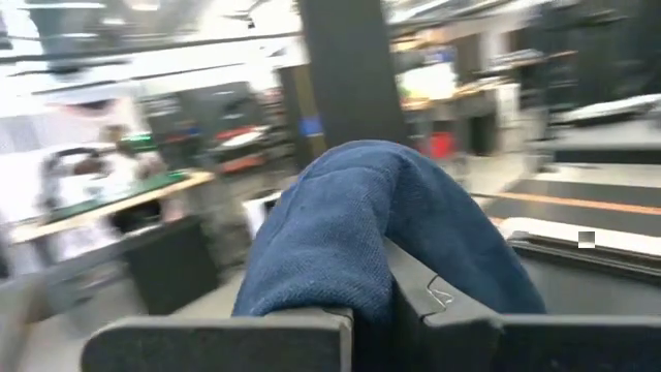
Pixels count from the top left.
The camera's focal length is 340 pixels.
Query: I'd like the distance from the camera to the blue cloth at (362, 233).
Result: 0.08 m
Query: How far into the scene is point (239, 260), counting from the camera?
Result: 2.99 m
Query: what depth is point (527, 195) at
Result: 1.04 m
